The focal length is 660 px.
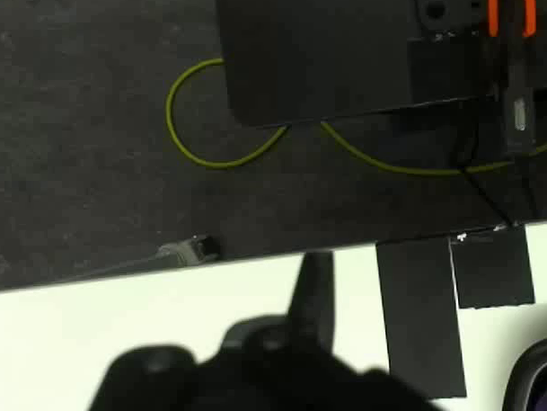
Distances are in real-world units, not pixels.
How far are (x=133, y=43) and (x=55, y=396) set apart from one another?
1.02m

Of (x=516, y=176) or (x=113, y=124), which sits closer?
(x=516, y=176)

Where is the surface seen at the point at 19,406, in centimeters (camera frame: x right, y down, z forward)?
(-19.1, 15.4, 54.8)

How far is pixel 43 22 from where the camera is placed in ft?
4.93

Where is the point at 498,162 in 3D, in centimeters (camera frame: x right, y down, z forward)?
(41.3, -7.9, 116.2)

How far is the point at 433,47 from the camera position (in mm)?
427

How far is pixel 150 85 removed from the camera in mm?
1422

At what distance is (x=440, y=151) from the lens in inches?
47.40

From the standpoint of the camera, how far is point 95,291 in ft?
1.72

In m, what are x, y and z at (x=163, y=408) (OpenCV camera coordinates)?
(-0.016, 0.030, 0.102)

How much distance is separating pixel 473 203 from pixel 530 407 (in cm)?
84.9

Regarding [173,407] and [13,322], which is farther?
[13,322]

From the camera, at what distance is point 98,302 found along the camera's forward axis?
0.52 metres

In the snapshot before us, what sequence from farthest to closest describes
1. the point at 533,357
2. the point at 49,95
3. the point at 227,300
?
1. the point at 49,95
2. the point at 227,300
3. the point at 533,357

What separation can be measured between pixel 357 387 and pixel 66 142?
1477mm

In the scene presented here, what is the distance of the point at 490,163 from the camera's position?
1.17m

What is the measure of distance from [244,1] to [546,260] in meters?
0.28

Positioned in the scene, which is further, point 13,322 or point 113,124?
point 113,124

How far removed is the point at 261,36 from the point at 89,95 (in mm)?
1075

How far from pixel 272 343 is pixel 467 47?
35.2 centimetres

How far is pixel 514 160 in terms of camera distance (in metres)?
1.15

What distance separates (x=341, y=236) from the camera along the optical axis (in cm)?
129.1

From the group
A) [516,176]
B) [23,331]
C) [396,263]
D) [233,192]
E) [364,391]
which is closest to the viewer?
[364,391]
